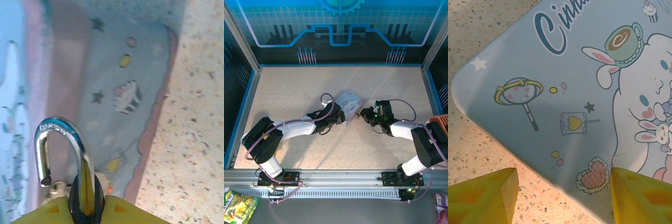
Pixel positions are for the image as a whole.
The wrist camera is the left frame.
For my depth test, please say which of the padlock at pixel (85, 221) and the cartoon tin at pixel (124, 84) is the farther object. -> the cartoon tin
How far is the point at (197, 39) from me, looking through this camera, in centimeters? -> 12.1 centimeters
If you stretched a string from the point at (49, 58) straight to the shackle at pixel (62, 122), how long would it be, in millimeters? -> 24 millimeters
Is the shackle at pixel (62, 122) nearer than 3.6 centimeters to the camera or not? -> no
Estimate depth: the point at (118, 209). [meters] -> 0.080 meters
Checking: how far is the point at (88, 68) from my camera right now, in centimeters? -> 9.4 centimeters
